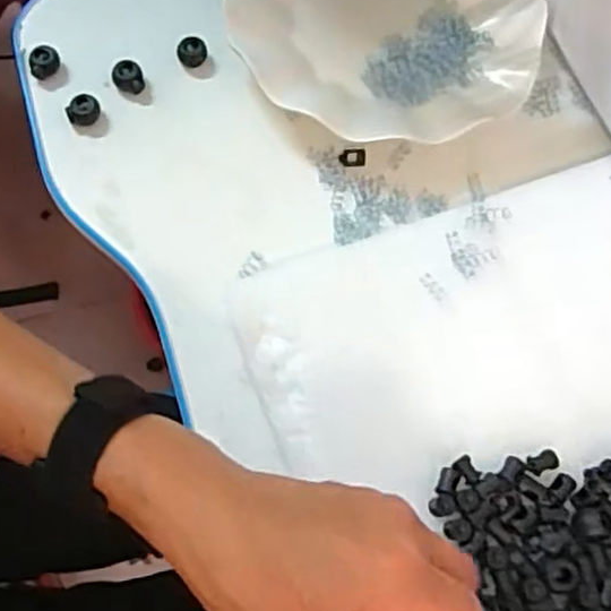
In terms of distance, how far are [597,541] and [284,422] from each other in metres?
0.154

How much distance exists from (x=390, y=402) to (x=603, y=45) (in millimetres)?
238

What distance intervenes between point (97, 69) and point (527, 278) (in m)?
0.273

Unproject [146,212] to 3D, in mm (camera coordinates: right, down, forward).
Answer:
(-90, -53, 430)

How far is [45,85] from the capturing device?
0.447 m

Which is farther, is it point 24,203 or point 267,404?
point 24,203

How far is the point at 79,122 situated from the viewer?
0.437m

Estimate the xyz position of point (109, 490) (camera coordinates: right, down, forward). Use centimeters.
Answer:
(-7.4, 7.0, 29.0)

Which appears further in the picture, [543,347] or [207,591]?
[543,347]

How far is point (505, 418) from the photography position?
0.402m

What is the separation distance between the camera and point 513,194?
44.7cm

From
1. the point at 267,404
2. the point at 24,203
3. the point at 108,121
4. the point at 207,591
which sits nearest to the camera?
the point at 207,591

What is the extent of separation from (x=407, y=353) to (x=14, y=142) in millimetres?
1024

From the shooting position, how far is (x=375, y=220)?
441 millimetres

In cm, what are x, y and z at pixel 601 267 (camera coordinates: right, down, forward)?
(15.8, -2.1, 44.2)

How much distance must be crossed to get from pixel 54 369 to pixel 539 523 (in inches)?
9.27

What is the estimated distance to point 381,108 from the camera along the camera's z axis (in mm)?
452

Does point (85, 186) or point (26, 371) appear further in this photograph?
point (85, 186)

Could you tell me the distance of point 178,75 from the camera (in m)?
0.459

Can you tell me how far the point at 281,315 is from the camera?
41.4cm

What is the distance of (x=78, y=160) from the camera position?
43.4cm

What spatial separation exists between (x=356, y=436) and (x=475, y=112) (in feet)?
0.630

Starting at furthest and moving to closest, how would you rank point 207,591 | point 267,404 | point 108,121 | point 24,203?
point 24,203, point 108,121, point 267,404, point 207,591
